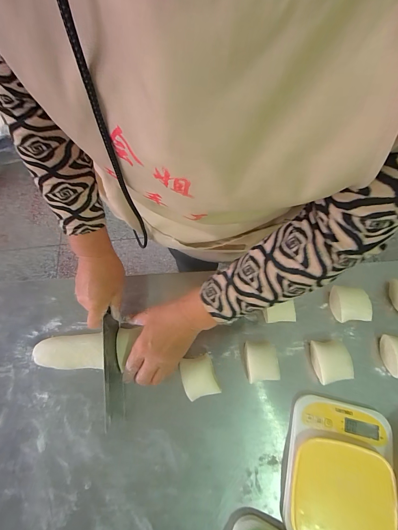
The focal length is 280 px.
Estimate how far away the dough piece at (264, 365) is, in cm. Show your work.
Endpoints: (262, 342), (262, 381)
Physical size ≈ 6.8 cm
Size in the image = 381 − 342 = 39 px
Depth = focal length × physical size / size in the image = 280 × 6.8 / 39 = 48.8 cm
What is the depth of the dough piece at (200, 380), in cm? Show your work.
Endpoints: (184, 358), (197, 399)
Physical size ≈ 7.3 cm
Size in the image = √((197 − 184)² + (399 − 358)²) = 43 px
Depth = focal length × physical size / size in the image = 280 × 7.3 / 43 = 47.5 cm
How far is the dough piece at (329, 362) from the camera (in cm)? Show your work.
Endpoints: (331, 340), (331, 383)
Physical size ≈ 7.4 cm
Size in the image = 383 − 340 = 43 px
Depth = focal length × physical size / size in the image = 280 × 7.4 / 43 = 48.2 cm
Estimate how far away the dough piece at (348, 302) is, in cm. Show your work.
Endpoints: (328, 305), (372, 305)
Physical size ≈ 7.8 cm
Size in the image = 372 − 328 = 44 px
Depth = focal length × physical size / size in the image = 280 × 7.8 / 44 = 49.6 cm
